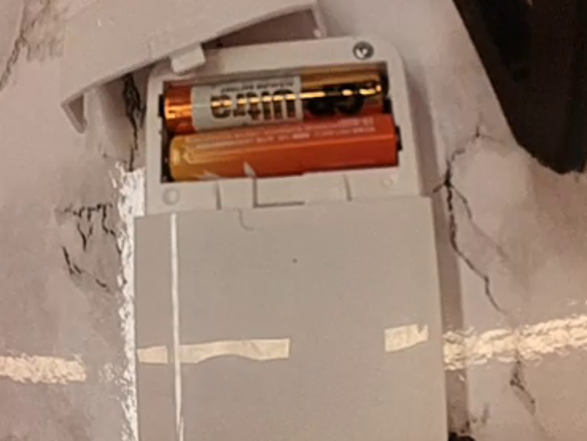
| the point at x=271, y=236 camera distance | 95 millimeters |
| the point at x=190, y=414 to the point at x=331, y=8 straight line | 94 millimeters |
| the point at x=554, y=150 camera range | 76 millimeters |
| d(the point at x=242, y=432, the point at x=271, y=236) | 34 millimeters |
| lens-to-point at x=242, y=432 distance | 88 millimeters |
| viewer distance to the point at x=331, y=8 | 123 millimeters |
